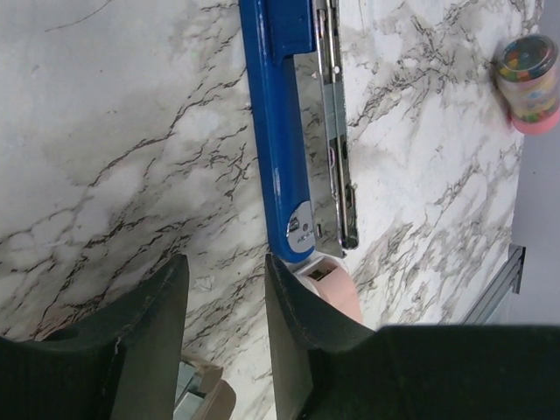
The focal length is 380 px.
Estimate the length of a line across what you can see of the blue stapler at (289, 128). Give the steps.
Physical span ≈ 4.1 cm
Endpoints: (254, 132), (345, 124)
Span in pixels = sqrt((345 - 254)^2 + (132 - 124)^2) = 91 px
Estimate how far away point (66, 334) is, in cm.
7.3
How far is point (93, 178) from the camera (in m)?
0.131
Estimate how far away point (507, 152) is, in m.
0.446
